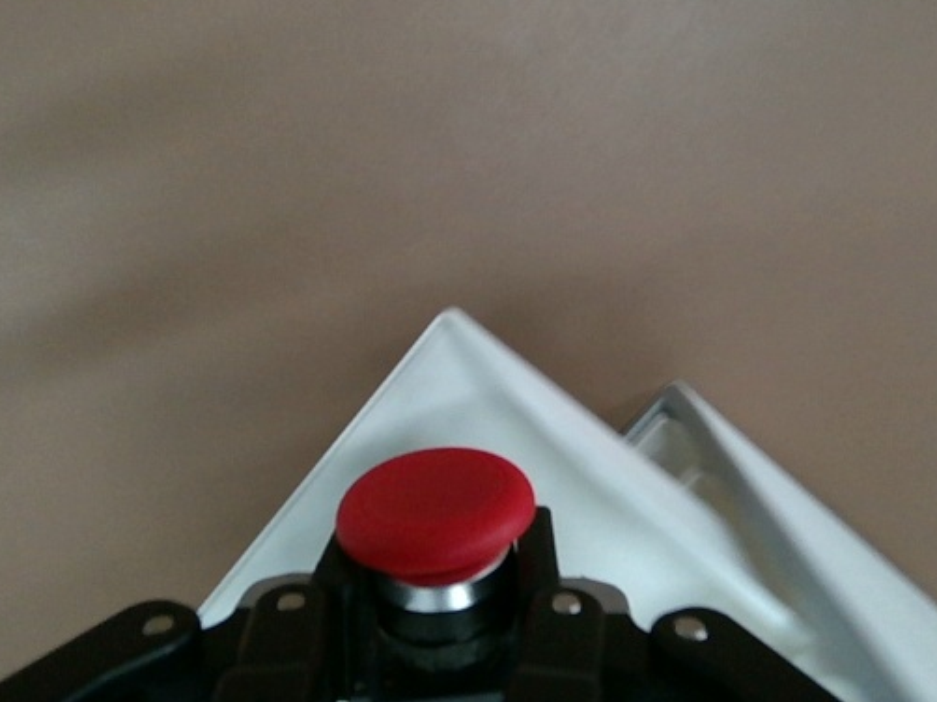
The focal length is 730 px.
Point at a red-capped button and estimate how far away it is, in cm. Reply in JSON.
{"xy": [430, 518], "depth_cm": 13.7}
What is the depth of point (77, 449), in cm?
41.8
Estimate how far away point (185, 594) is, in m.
0.433
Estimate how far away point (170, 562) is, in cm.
43.0
